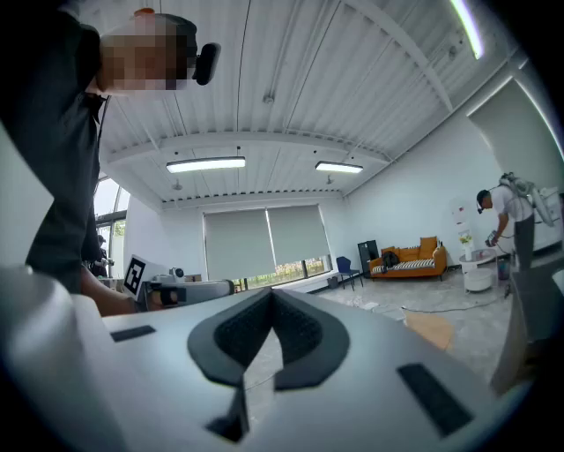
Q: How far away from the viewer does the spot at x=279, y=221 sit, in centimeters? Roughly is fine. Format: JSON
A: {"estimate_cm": 381}
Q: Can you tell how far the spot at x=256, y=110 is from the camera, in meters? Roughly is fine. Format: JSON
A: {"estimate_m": 1.39}
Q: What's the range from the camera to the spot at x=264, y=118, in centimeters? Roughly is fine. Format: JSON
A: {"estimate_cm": 153}
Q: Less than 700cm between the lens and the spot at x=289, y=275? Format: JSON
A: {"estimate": true}
